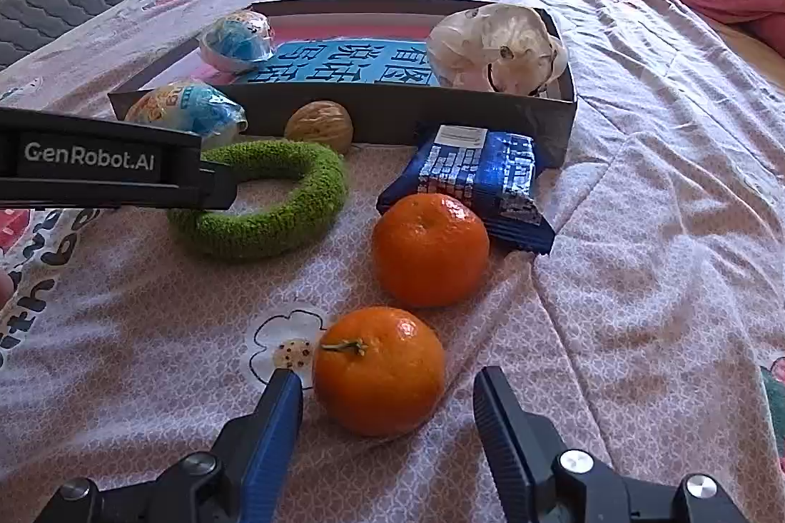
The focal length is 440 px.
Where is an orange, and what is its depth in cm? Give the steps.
Location: (429, 245)
Endpoints: (372, 250), (489, 250)
Apparent span = 489 - 372 = 117 px
True span ≈ 3.9 cm
Distance from the camera = focal length · true span / apparent span = 440 · 3.9 / 117 = 14.7 cm
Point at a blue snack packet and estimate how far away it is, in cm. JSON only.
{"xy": [480, 167], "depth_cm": 16.9}
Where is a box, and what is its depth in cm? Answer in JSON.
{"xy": [389, 113], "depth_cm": 21.4}
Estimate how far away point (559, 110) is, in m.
0.19
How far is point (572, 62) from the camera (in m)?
0.32
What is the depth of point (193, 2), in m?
0.52
